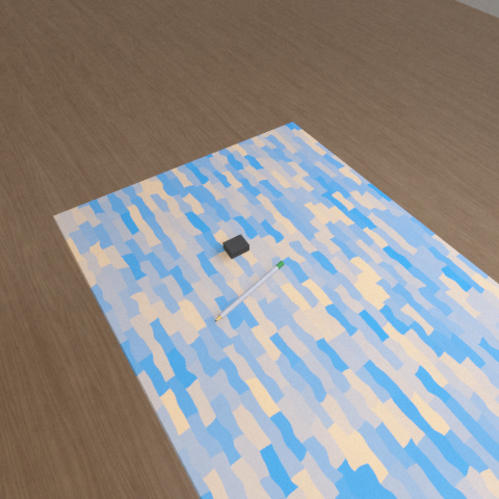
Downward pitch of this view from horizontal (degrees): 53°
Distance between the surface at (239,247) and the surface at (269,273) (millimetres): 65 mm
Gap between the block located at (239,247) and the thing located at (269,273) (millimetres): 52 mm
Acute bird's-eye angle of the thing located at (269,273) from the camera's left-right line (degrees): 45°
